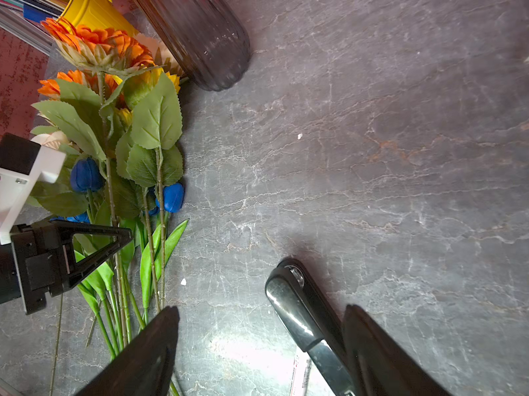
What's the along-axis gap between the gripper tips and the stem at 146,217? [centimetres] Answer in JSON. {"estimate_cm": 20.4}
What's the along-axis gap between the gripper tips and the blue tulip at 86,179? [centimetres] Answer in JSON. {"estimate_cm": 20.2}
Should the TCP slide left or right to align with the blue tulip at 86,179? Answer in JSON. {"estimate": "left"}
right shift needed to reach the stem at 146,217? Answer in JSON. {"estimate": false}
